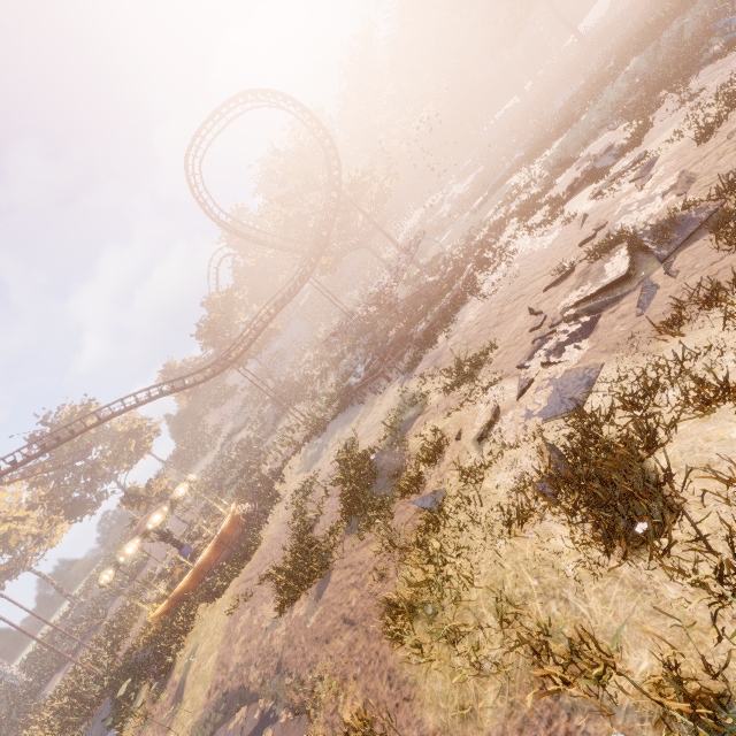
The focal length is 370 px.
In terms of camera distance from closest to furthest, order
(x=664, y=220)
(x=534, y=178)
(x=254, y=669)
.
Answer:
(x=664, y=220)
(x=254, y=669)
(x=534, y=178)

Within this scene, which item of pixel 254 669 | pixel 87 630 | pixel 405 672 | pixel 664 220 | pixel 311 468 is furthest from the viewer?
pixel 87 630

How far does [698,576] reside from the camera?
12.0ft

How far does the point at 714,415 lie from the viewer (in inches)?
207

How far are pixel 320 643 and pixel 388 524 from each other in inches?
123

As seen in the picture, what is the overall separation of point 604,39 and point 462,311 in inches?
2203

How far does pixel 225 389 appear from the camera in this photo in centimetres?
7775

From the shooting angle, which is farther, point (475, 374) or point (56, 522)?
point (56, 522)

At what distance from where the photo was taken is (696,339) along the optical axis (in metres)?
6.49

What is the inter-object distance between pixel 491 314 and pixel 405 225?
196 ft

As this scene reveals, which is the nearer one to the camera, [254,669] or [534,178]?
[254,669]

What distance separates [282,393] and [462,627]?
46913mm

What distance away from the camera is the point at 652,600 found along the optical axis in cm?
388

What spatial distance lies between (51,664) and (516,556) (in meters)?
54.6

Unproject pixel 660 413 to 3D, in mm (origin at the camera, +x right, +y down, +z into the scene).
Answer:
(4582, 711, 5762)

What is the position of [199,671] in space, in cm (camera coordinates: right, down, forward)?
(-631, 1135, 1379)

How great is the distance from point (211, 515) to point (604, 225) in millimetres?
37343

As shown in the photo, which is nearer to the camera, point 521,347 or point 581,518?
point 581,518

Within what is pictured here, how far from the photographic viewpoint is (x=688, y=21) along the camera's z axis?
68.7 ft

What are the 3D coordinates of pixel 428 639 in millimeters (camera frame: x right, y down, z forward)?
(982, 4426, 5988)

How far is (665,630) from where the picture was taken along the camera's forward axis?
12.0 ft

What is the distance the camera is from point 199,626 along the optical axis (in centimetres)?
1694

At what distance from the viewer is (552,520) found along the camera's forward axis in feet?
17.4
